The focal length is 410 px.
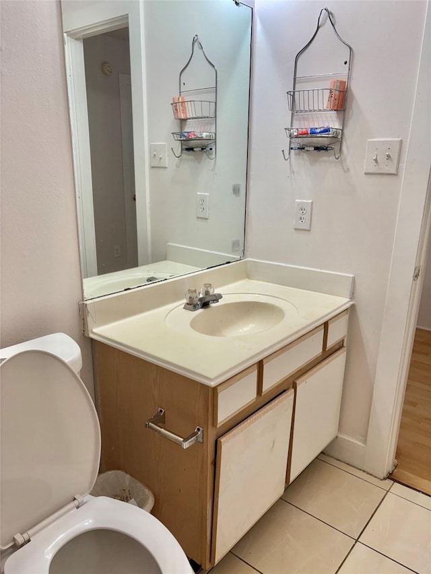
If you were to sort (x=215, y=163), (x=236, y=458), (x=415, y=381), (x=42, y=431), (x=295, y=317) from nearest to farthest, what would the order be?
(x=42, y=431) < (x=236, y=458) < (x=295, y=317) < (x=215, y=163) < (x=415, y=381)

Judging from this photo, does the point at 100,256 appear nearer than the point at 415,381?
Yes

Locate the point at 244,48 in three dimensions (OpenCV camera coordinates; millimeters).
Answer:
(124, -1033, 1761)

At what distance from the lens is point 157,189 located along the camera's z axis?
1.62 meters

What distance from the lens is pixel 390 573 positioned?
1.37 meters

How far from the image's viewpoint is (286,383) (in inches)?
55.2

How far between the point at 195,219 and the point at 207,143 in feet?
1.10

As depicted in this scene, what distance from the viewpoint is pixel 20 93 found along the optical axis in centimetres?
103

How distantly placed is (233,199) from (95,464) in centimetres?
127

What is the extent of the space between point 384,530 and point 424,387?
4.06 ft

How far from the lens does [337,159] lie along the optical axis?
162 cm

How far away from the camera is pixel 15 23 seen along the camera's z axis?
3.26ft

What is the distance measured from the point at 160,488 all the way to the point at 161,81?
1.46 m

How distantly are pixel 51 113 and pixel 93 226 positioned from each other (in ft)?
1.17

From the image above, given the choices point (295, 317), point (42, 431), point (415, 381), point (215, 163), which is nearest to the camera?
point (42, 431)

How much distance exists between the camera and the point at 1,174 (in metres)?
1.03

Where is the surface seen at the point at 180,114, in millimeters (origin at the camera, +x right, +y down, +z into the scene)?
(-140, -701, 1646)

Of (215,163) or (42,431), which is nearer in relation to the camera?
(42,431)

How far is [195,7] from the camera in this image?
1.61m

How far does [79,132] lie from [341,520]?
168 centimetres

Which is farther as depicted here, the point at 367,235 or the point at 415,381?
the point at 415,381

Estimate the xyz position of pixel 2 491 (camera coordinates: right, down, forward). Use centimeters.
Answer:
(-48, 46, 92)

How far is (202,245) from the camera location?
1837mm
